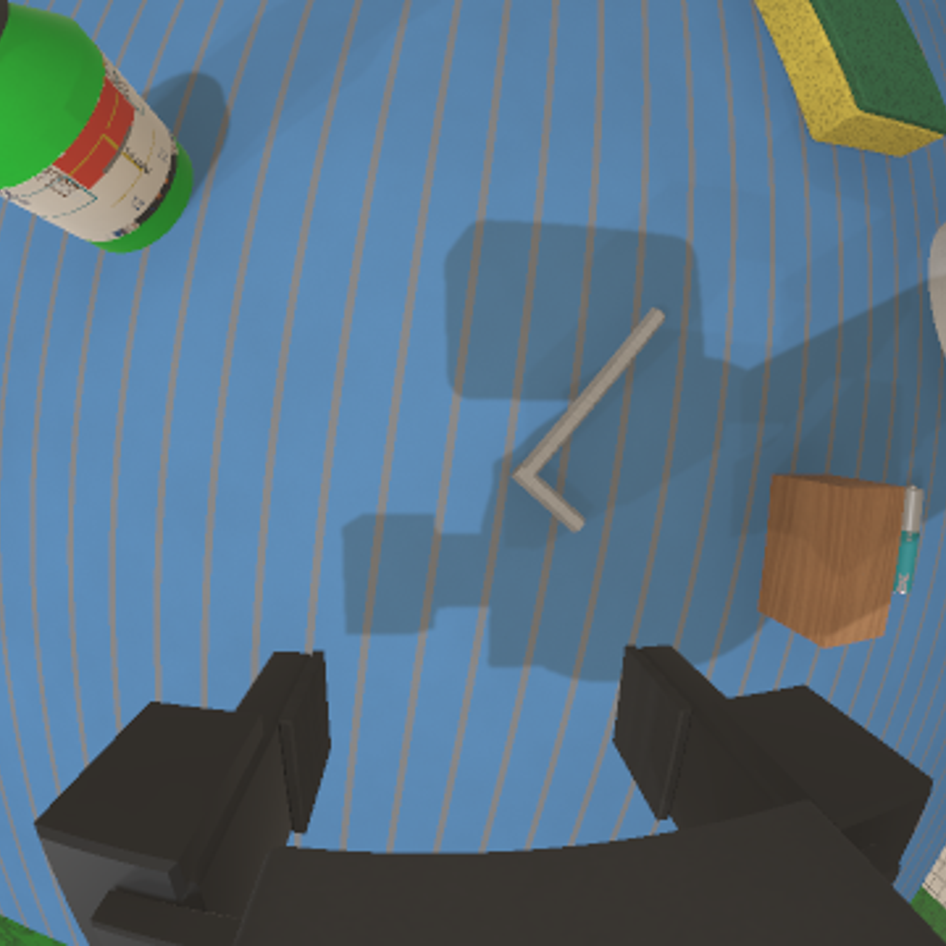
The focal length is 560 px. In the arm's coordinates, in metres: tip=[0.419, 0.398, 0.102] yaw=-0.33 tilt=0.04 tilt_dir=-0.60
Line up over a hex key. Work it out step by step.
Hex key: pixel (574, 421)
Spot straight below the gripper: (452, 603)
Error right in the picture ~ 0.036 m
Error up in the picture ~ 0.058 m
Picture right, in the arm's axes = (cos(yaw), sin(yaw)) = (cos(-0.33), sin(-0.33)) = (0.946, -0.324)
Picture up, in the arm's axes = (-sin(yaw), cos(yaw)) = (0.324, 0.946)
Move = error right * picture right + error up * picture up = 0.036 * (0.946, -0.324) + 0.058 * (0.324, 0.946) = (0.053, 0.043) m
Target = tip + move = (0.419, 0.398) + (0.053, 0.043) = (0.472, 0.441) m
Distance to move = sqrt(0.053**2 + 0.043**2) = 0.068 m
Already lined up (within 0.02 m)? 0.068 >= 0.02, so no
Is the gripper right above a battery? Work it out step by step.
Battery: pixel (907, 540)
Spot straight below the gripper: (452, 603)
Error right in the picture ~ 0.191 m
Error up in the picture ~ 0.014 m
Picture right, in the arm's axes = (cos(yaw), sin(yaw)) = (cos(-0.33), sin(-0.33)) = (0.946, -0.324)
Picture up, in the arm's axes = (-sin(yaw), cos(yaw)) = (0.324, 0.946)
Move = error right * picture right + error up * picture up = 0.191 * (0.946, -0.324) + 0.014 * (0.324, 0.946) = (0.185, -0.049) m
Target = tip + move = (0.419, 0.398) + (0.185, -0.049) = (0.604, 0.349) m
Distance to move = sqrt(0.185**2 + (-0.049)**2) = 0.191 m
Lined up (within 0.02 m)? 0.191 >= 0.02, so no
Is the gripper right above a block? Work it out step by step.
Block: pixel (831, 555)
Spot straight below the gripper: (452, 603)
Error right in the picture ~ 0.115 m
Error up in the picture ~ 0.019 m
Picture right, in the arm's axes = (cos(yaw), sin(yaw)) = (cos(-0.33), sin(-0.33)) = (0.946, -0.324)
Picture up, in the arm's axes = (-sin(yaw), cos(yaw)) = (0.324, 0.946)
Move = error right * picture right + error up * picture up = 0.115 * (0.946, -0.324) + 0.019 * (0.324, 0.946) = (0.115, -0.019) m
Target = tip + move = (0.419, 0.398) + (0.115, -0.019) = (0.534, 0.379) m
Distance to move = sqrt(0.115**2 + (-0.019)**2) = 0.117 m
Lined up (within 0.02 m)? 0.117 >= 0.02, so no
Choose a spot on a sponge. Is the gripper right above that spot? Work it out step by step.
Sponge: pixel (857, 74)
Spot straight below the gripper: (452, 603)
Error right in the picture ~ 0.148 m
Error up in the picture ~ 0.190 m
Picture right, in the arm's axes = (cos(yaw), sin(yaw)) = (cos(-0.33), sin(-0.33)) = (0.946, -0.324)
Picture up, in the arm's axes = (-sin(yaw), cos(yaw)) = (0.324, 0.946)
Move = error right * picture right + error up * picture up = 0.148 * (0.946, -0.324) + 0.190 * (0.324, 0.946) = (0.202, 0.132) m
Target = tip + move = (0.419, 0.398) + (0.202, 0.132) = (0.621, 0.530) m
Distance to move = sqrt(0.202**2 + 0.132**2) = 0.241 m
Lined up (within 0.02 m)? 0.241 >= 0.02, so no
